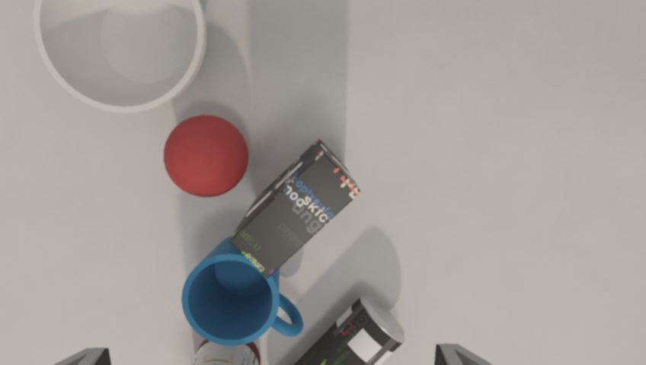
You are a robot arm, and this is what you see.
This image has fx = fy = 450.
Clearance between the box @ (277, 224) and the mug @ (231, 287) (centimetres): 1.6 cm
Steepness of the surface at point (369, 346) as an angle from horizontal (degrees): 5 degrees
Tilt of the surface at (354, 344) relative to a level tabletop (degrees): 26 degrees
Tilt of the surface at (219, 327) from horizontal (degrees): 86 degrees
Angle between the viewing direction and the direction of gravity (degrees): 9 degrees
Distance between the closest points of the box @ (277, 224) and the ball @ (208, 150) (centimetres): 2.0 cm
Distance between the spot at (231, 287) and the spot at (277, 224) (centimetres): 17.2 cm
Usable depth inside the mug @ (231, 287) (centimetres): 7.3 cm
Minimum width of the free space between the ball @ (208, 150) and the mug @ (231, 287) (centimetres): 4.1 cm
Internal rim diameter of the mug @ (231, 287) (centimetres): 6.4 cm
